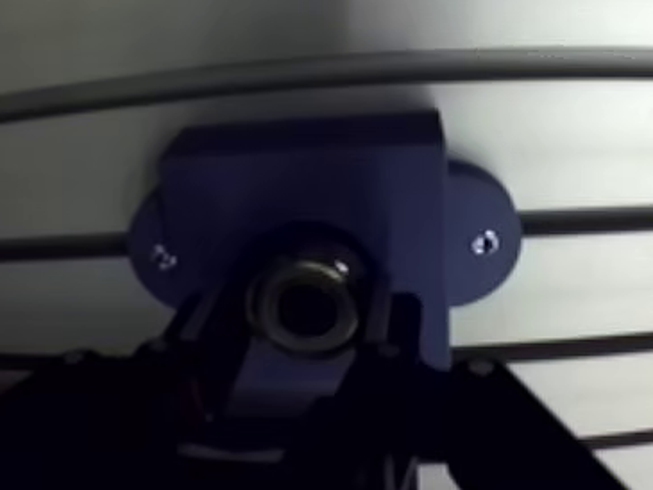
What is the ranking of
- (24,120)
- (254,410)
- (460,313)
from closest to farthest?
(24,120) < (460,313) < (254,410)

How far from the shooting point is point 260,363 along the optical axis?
203 millimetres

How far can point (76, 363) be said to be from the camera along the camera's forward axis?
13.3cm

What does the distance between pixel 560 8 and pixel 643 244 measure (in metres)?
0.08

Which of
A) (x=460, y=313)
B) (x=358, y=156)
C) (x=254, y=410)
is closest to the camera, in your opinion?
(x=358, y=156)

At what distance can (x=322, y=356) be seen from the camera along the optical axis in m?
0.18

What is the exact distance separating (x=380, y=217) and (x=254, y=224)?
1.30 inches

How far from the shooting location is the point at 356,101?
18.6cm

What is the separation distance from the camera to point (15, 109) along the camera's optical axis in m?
0.20

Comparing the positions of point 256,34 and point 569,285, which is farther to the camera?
point 569,285

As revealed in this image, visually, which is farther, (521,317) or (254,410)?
(254,410)

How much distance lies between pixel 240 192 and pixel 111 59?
57 mm

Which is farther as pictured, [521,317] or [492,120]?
[521,317]

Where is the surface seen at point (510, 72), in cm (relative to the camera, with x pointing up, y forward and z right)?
(4.8, 18.2, 5.1)

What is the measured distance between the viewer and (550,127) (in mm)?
185

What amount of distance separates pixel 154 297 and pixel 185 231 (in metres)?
0.05

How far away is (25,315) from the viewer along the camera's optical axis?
23.7cm

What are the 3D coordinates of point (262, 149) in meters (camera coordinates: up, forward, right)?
(0.024, 0.175, -0.017)

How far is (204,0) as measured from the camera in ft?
0.58

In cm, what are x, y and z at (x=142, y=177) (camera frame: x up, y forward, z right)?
(2.0, 20.5, -5.7)

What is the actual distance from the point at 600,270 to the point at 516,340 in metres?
0.04

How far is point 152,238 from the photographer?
0.20 m

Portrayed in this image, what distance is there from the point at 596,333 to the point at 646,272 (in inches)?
1.09
